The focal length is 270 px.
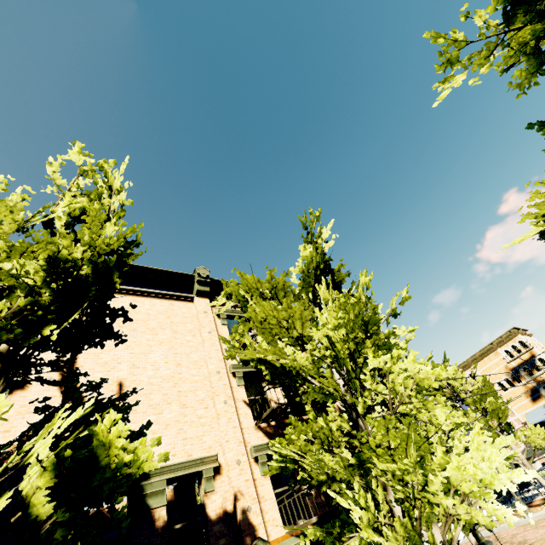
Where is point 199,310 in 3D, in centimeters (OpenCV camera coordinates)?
(-326, 170, 1220)

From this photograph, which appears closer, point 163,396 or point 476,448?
point 476,448

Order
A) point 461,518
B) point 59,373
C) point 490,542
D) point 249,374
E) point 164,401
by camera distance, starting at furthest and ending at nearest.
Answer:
point 249,374 → point 164,401 → point 59,373 → point 490,542 → point 461,518

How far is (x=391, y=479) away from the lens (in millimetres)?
5078

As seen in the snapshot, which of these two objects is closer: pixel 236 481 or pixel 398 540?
pixel 398 540

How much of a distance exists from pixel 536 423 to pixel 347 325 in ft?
139

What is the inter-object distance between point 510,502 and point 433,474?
27.2 m

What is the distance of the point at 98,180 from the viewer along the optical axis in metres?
5.72

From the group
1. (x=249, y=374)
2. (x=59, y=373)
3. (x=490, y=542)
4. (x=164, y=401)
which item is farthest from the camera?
(x=249, y=374)

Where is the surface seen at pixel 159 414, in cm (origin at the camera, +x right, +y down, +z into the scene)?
(-348, 437, 840)

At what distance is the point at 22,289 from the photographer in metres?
3.80

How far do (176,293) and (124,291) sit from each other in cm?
208

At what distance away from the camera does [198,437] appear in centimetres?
847

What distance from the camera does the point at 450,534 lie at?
5.20m

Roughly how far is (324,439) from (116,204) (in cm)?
735

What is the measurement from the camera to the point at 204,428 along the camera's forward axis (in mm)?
8750

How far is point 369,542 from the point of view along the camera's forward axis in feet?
13.2

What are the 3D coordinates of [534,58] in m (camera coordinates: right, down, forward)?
(4.76, -3.90, 4.96)

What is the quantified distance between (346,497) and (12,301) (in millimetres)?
6747

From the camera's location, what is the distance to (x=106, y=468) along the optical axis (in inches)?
117

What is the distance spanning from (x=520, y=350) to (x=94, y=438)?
46279 millimetres

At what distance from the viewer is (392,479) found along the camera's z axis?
5070 millimetres

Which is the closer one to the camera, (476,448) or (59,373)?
(476,448)
